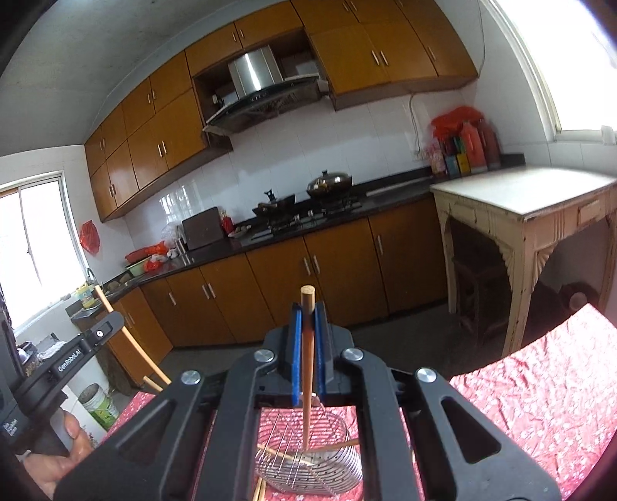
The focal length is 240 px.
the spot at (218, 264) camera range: 4.7 feet
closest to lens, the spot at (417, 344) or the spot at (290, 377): the spot at (290, 377)
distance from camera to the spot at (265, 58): 4.0 feet
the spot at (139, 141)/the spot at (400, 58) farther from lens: the spot at (139, 141)
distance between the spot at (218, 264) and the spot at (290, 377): 4.8 feet
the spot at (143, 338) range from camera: 5.0 feet
